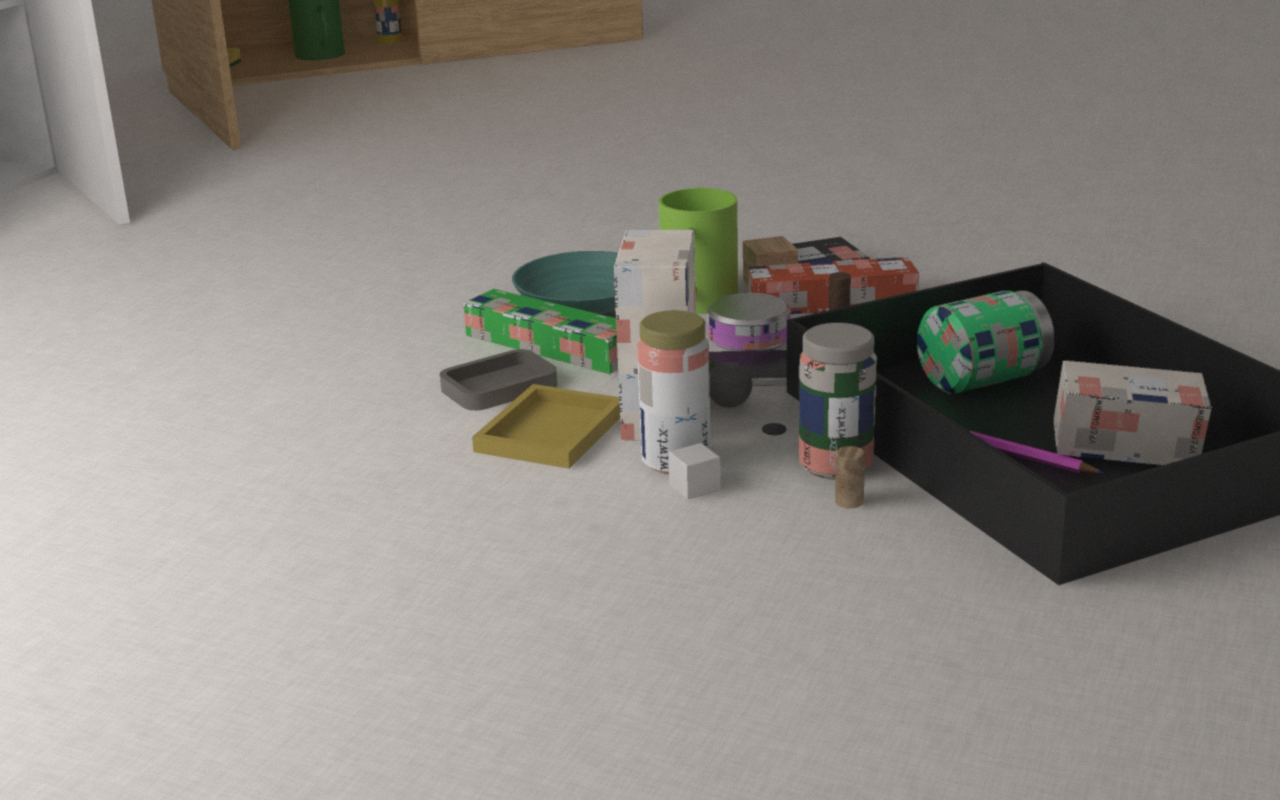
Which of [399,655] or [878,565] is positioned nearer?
[399,655]

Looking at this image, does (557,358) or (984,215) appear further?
(984,215)

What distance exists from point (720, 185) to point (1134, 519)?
103.0cm

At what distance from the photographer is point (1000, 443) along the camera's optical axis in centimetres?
139.0

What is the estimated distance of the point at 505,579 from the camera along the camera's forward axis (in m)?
1.24

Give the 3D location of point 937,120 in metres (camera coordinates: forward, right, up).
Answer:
(2.387, 0.443, 0.416)

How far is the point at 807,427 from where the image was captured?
4.440 feet

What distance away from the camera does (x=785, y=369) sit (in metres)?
1.56

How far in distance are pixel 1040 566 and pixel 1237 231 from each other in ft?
2.81

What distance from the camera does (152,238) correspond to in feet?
6.60

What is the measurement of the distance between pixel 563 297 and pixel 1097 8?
1.74 metres

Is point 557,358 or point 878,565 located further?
point 557,358

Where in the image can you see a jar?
[672,385]

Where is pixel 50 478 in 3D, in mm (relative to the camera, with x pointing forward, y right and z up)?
(1417, -521, -69)

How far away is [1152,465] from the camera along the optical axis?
1363mm

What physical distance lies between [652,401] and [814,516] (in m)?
0.17

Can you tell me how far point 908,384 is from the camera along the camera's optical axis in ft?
5.02

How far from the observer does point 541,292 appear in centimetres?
177.0
